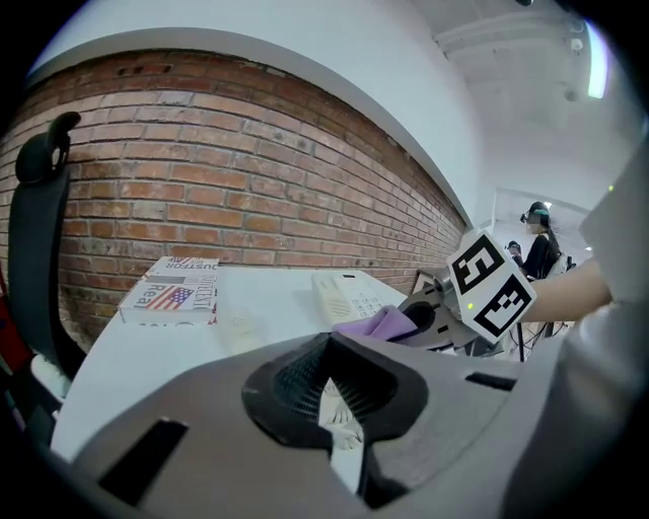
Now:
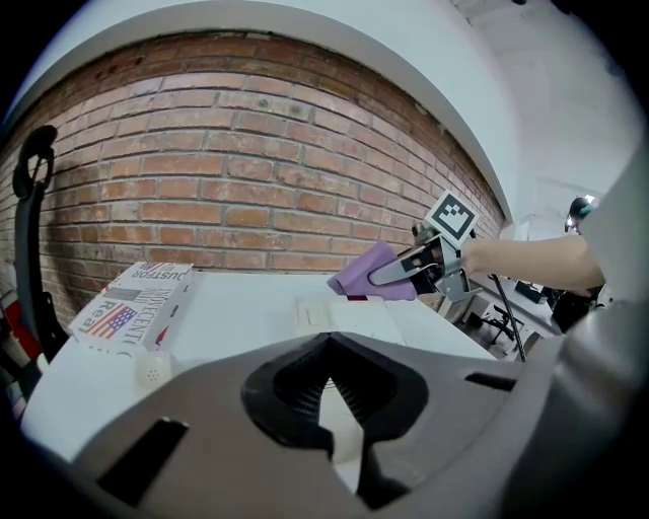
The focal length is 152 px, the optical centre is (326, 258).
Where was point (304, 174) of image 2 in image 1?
[306, 194]
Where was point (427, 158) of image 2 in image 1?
[394, 180]
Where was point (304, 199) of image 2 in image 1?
[305, 212]
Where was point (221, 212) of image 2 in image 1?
[243, 218]
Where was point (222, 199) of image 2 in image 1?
[244, 208]
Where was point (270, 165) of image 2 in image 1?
[282, 186]
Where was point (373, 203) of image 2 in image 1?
[353, 215]
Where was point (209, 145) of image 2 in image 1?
[236, 164]
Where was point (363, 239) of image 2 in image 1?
[345, 243]
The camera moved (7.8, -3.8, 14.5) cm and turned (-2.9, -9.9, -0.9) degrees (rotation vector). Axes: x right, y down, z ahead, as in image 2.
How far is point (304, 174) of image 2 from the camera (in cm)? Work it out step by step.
Same point in image 1: (306, 194)
Lens distortion: too large to triangulate
Depth ≈ 37.3 cm
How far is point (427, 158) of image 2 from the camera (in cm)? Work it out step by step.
Same point in image 1: (394, 180)
Lens distortion: too large to triangulate
Depth ≈ 49.8 cm
